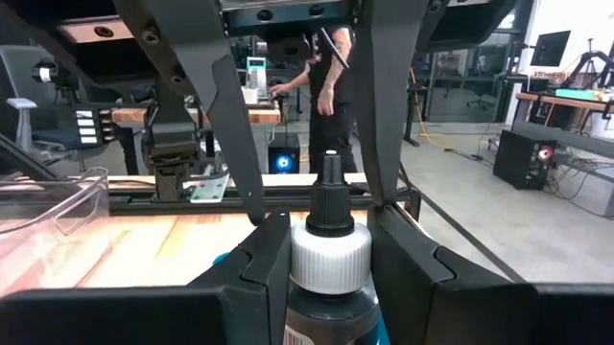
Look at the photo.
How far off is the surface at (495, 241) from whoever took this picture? 80.8 in.
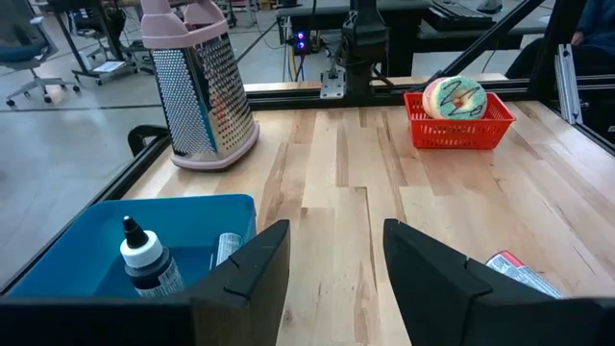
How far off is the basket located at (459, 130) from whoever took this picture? 18.6 in.
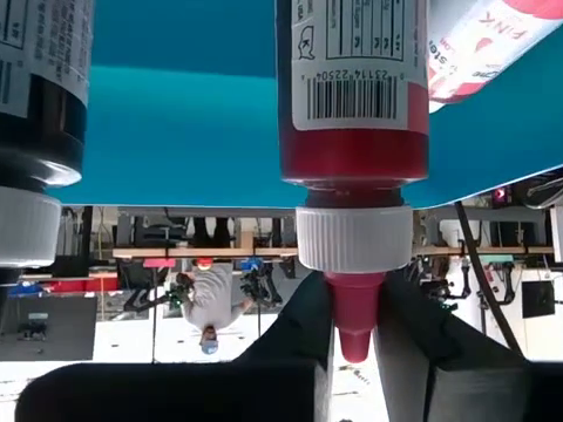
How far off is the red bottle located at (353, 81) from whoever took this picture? 3.0 in.
